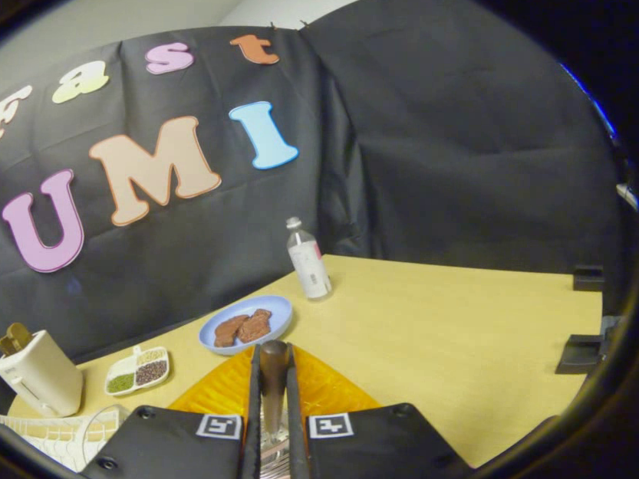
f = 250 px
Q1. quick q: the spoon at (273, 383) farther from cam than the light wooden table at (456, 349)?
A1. No.

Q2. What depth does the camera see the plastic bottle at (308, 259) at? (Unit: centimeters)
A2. 53.1 centimeters.

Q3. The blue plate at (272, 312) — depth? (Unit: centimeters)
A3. 51.8 centimeters.

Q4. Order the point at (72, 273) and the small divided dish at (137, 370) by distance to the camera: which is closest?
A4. The small divided dish at (137, 370).

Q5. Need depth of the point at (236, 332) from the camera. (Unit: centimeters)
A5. 45.2 centimeters.

